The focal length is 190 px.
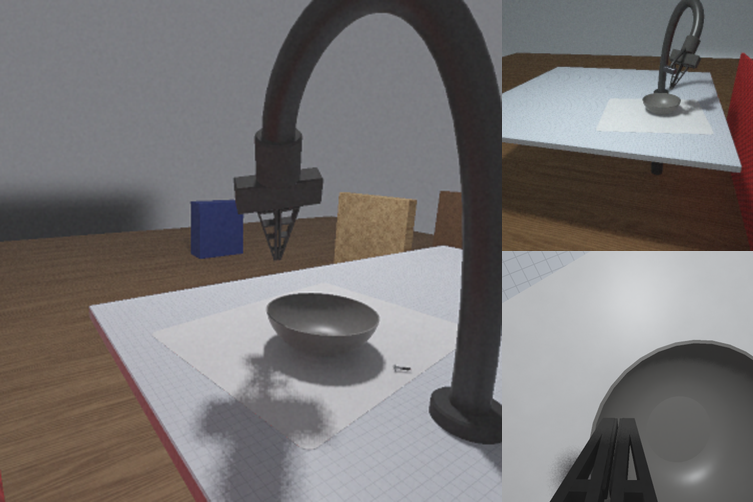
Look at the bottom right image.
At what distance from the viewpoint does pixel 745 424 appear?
0.688ft

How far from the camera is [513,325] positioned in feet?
0.71

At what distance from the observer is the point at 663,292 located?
22.4 cm

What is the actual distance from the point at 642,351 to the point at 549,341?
0.10m

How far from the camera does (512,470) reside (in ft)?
0.72

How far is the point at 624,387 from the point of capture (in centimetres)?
18.2

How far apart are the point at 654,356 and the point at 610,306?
91 millimetres

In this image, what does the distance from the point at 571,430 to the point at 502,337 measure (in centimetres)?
12.4

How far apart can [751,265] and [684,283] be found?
9.0 centimetres

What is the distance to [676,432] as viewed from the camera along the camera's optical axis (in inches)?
8.85

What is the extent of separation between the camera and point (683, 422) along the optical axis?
22.5 centimetres

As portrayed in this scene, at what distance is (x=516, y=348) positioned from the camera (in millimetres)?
217

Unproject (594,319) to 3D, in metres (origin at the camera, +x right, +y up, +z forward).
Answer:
(-0.036, 0.065, 0.220)

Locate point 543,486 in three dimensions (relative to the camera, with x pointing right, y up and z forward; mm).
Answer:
(-93, -122, 222)

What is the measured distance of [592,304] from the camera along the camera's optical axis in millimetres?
220

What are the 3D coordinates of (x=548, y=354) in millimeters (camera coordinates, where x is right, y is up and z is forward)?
(-87, 24, 219)

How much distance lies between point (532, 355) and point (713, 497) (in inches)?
9.93
